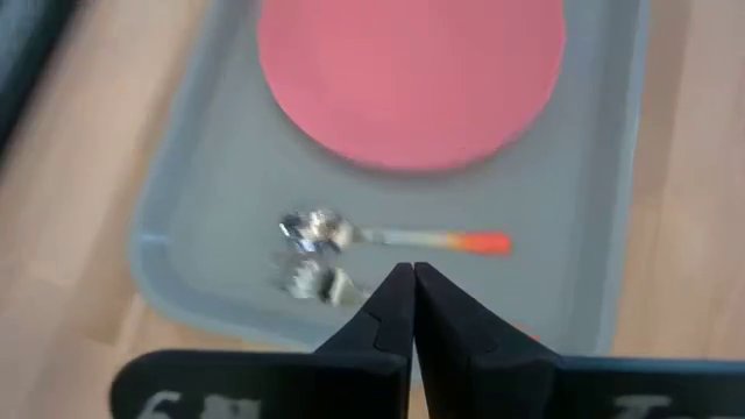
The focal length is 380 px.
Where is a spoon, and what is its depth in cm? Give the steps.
Location: (317, 228)
Edges: (282, 230), (502, 233)
Span in pixels = √((502 − 282)² + (233 − 230)²) = 220 px
Physical span ≈ 17.2 cm
Distance from the camera = focal length × physical span / span in pixels = 380 × 17.2 / 220 = 29.7 cm
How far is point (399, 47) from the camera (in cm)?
32.5
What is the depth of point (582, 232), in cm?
29.3
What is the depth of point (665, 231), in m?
0.293
